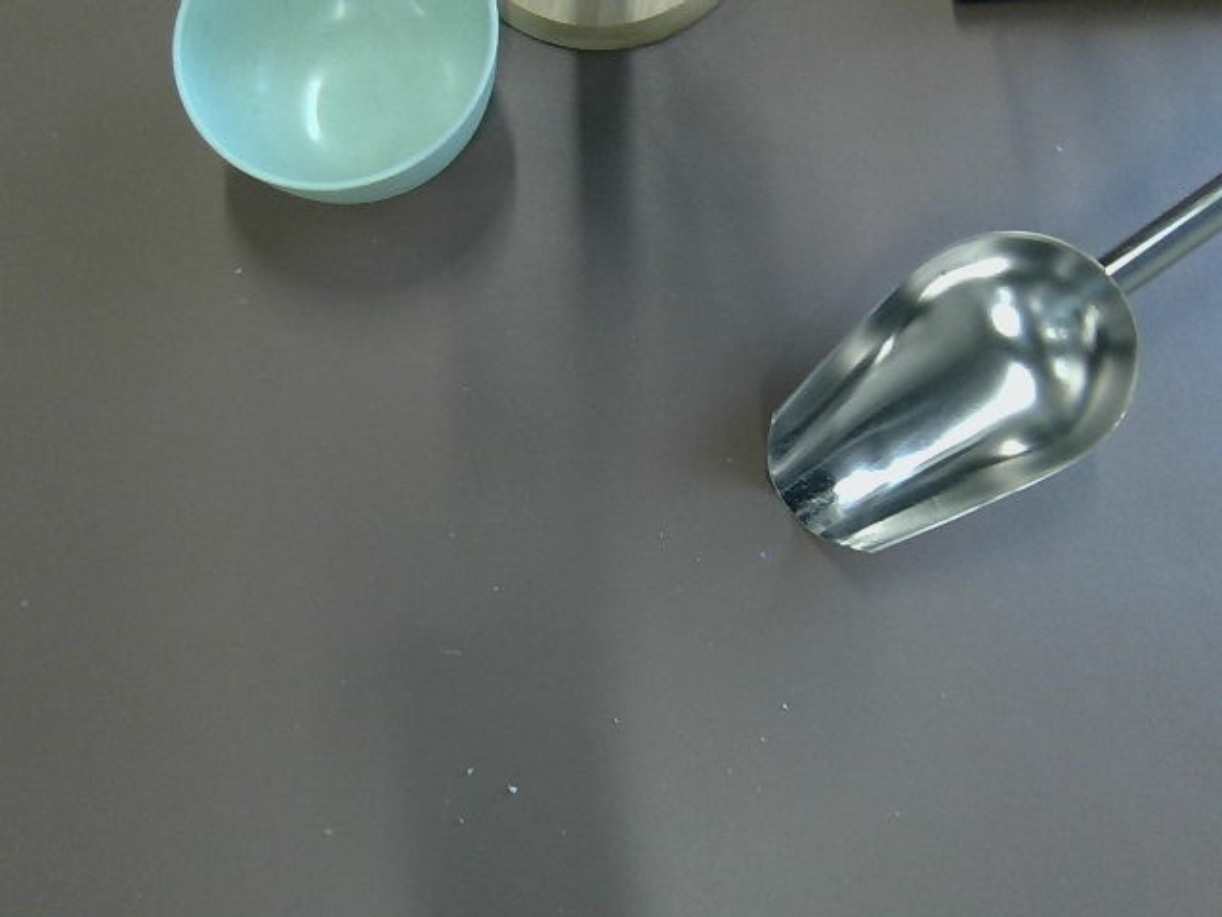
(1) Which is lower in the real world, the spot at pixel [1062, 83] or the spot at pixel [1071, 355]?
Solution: spot at pixel [1062, 83]
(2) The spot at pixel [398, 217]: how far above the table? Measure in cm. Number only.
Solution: 0.0
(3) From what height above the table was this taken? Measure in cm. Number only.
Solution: 38.1
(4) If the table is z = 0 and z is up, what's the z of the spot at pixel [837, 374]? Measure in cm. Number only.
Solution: 2.5
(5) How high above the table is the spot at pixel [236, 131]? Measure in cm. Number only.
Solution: 3.9
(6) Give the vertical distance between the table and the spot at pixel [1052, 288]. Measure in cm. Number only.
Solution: 3.8
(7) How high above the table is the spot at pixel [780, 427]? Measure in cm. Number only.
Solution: 1.7
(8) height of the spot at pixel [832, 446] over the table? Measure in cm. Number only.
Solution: 1.7
